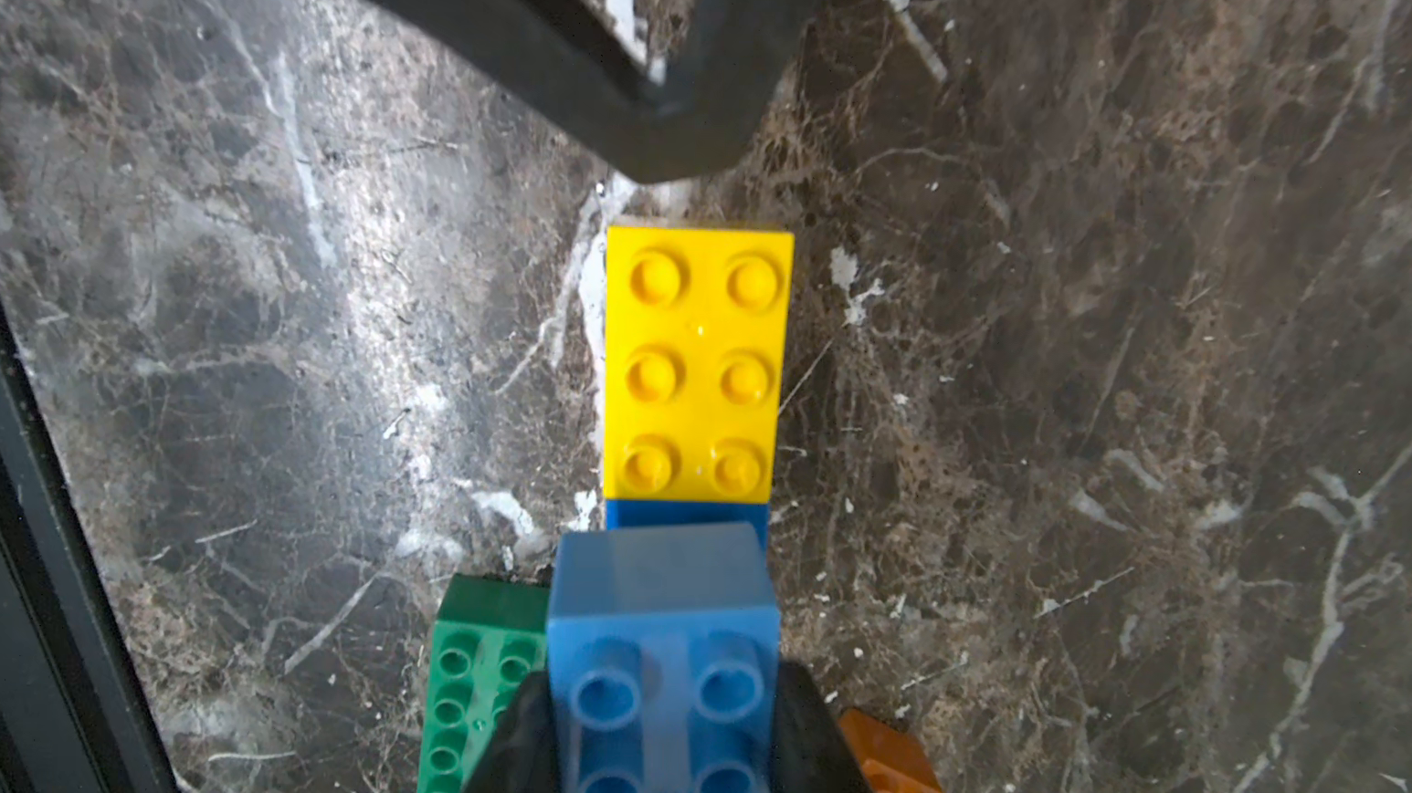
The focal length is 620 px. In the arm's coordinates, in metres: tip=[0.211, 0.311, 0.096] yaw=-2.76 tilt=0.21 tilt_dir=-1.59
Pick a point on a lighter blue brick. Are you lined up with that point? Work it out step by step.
Lighter blue brick: pixel (663, 611)
Going straight down, the gripper lands at: (666, 705)
Gap right in the image ≈ -0.001 m
Gap up in the image ≈ 0.021 m
Image right, in the arm's axes = (cos(yaw), sin(yaw)) = (cos(-2.76), sin(-2.76)) = (-0.928, -0.372)
Image up, in the arm's axes = (-sin(yaw), cos(yaw)) = (0.372, -0.928)
Move = gap right × image right + gap up × image up = -0.001 × (-0.928, -0.372) + 0.021 × (0.372, -0.928) = (0.009, -0.019) m
Target = tip + move = (0.211, 0.311) + (0.009, -0.019) = (0.220, 0.292) m
Distance to move = √(0.009² + (-0.019)²) = 0.021 m
Lined up (within 0.02 m)? 0.021 ≥ 0.02, so no
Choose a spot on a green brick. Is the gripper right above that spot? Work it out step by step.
Green brick: pixel (467, 699)
Going straight down, the gripper lands at: (666, 705)
Gap right in the image ≈ -0.050 m
Gap up in the image ≈ -0.060 m
Image right, in the arm's axes = (cos(yaw), sin(yaw)) = (cos(-2.76), sin(-2.76)) = (-0.928, -0.372)
Image up, in the arm's axes = (-sin(yaw), cos(yaw)) = (0.372, -0.928)
Move = gap right × image right + gap up × image up = -0.050 × (-0.928, -0.372) + (-0.060) × (0.372, -0.928) = (0.024, 0.074) m
Target = tip + move = (0.211, 0.311) + (0.024, 0.074) = (0.235, 0.385) m
Distance to move = √(0.024² + 0.074²) = 0.078 m
Lined up (within 0.02 m)? 0.078 ≥ 0.02, so no
